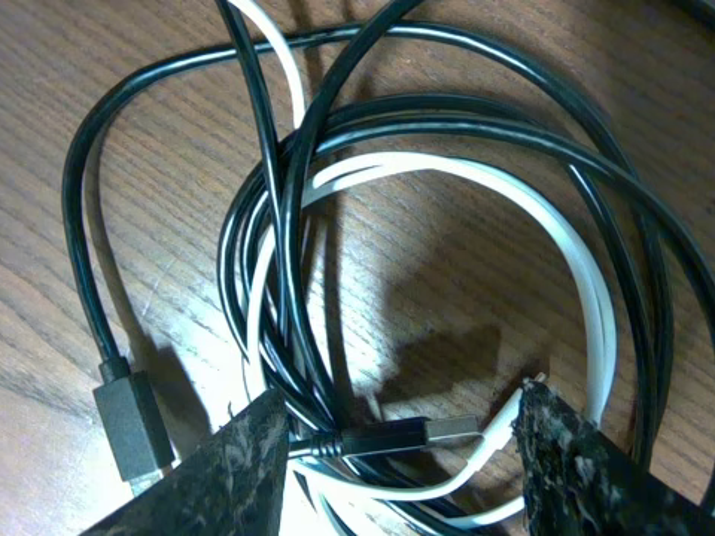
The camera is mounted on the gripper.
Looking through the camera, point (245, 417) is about 8.1 centimeters away.
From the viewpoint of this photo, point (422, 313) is 13.7 centimeters away.
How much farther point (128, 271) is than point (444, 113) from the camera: 2.1 centimeters.
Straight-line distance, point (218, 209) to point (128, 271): 3.4 centimeters.
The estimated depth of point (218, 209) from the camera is 14.3 centimeters.
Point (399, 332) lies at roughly 13.8 centimeters from the camera.
